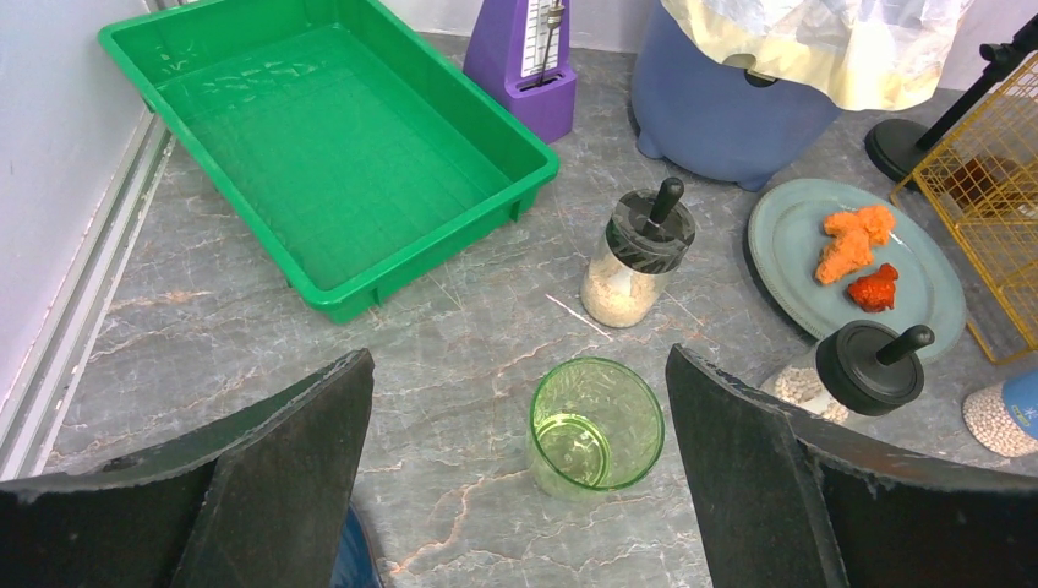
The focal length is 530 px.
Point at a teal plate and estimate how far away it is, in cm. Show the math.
Position in the image: (787, 238)
Endpoints: (748, 240), (961, 292)
Size in pixels = sqrt((961 - 748)^2 + (292 - 240)^2) = 219 px
True size ≈ 22.2 cm
Distance = focal length * true size / size in pixels = 530 * 22.2 / 219 = 53.7 cm
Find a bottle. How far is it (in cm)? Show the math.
Position in the image: (650, 227)
Endpoints: (604, 231), (673, 270)
Size in pixels = sqrt((673 - 604)^2 + (270 - 231)^2) = 79 px
True size ≈ 5.8 cm
Distance = focal length * true size / size in pixels = 530 * 5.8 / 79 = 38.9 cm
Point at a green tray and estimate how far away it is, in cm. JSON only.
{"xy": [372, 164], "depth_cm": 51.0}
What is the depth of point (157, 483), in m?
0.062
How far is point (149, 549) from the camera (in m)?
0.060
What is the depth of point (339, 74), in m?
0.570
